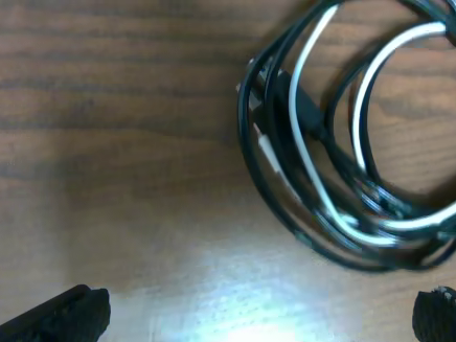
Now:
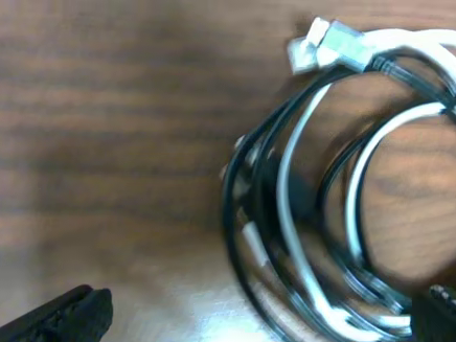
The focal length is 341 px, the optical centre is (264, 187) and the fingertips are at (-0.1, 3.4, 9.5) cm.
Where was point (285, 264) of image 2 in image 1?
[297, 177]
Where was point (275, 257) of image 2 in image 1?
[288, 171]
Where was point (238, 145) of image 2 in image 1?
[251, 63]
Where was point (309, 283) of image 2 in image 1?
[319, 193]
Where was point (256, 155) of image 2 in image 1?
[268, 72]
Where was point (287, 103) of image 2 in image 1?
[293, 24]
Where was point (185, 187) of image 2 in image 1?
[203, 106]
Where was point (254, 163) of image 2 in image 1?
[267, 78]
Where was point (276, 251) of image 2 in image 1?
[288, 165]
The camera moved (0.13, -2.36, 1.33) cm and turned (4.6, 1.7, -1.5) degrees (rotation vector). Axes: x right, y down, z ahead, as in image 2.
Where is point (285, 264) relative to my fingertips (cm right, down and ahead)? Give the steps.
In image 1: (297, 177)
Lens distortion: small
Without the rotation = (297, 177) rotated by (-4.6, -1.7, 1.5) degrees = (287, 205)
Shift in y = 205 - 264 = -59 px
Pixels from centre = 205 - 187 = 18 px
Depth = (focal length * move down - pixels from centre * move ahead) / shift = (341 * (-2.36) - 18 * 1.33) / (-59) = (-804.76 - 23.94) / (-59) = -828.7 / (-59) = 14.0 cm
Right of the camera = (x - centre x) * depth / focal length = (285 - 264) * 14.0 / 341 = 0.9 cm
Down from the camera = (y - centre y) * depth / focal length = (264 - 187) * 14.0 / 341 = 3.2 cm
Offset = (right, down, depth) - fingertips = (0.9, 3.2, 14.0) - (-0.1, 3.4, 9.5) = (1.0, -0.2, 4.5) cm
Would the fingertips close on that exact spot? no
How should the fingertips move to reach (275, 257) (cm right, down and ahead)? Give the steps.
In image 1: (288, 171)
Lens distortion: small
Without the rotation = (288, 171) rotated by (-4.6, -1.7, 1.5) degrees = (278, 199)
Shift in y = 199 - 257 = -58 px
Pixels from centre = 199 - 187 = 12 px
Depth = (focal length * move down - pixels from centre * move ahead) / shift = (341 * (-2.36) - 12 * 1.33) / (-58) = (-804.76 - 15.96) / (-58) = -820.72 / (-58) = 14.2 cm
Right of the camera = (x - centre x) * depth / focal length = (275 - 264) * 14.2 / 341 = 0.5 cm
Down from the camera = (y - centre y) * depth / focal length = (257 - 187) * 14.2 / 341 = 2.9 cm
Offset = (right, down, depth) - fingertips = (0.5, 2.9, 14.2) - (-0.1, 3.4, 9.5) = (0.6, -0.5, 4.7) cm
Would the fingertips close on that exact spot? no
